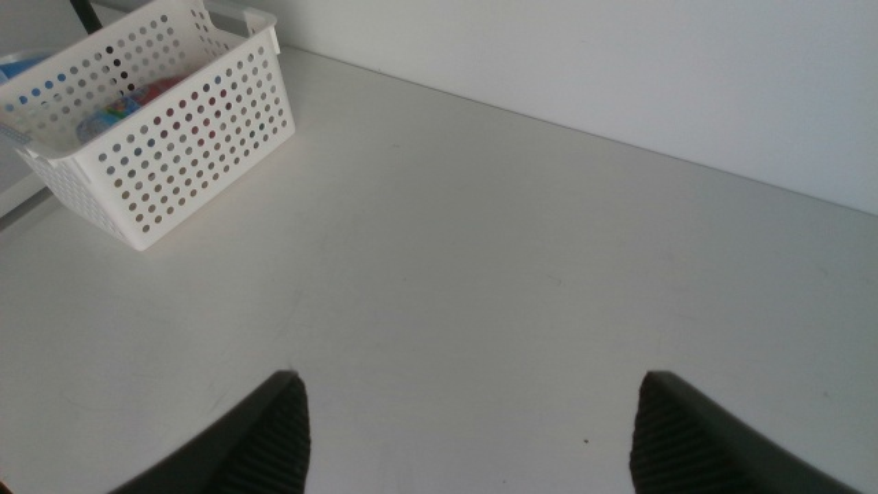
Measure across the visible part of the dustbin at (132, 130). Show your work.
Actual size ~ 26.9 cm
Edges: (32, 168), (282, 75)
Size in pixels = sqrt((282 - 32)**2 + (168 - 75)**2) = 267 px
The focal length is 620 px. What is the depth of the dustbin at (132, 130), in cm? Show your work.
Distance from the camera = focal length * actual size / size in pixels = 620 * 26.9 / 267 = 62.5 cm
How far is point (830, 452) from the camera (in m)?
0.443
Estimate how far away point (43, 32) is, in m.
0.928
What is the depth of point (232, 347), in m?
0.566
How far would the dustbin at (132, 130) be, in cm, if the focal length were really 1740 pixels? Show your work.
Distance from the camera = focal length * actual size / size in pixels = 1740 * 26.9 / 267 = 175.3 cm
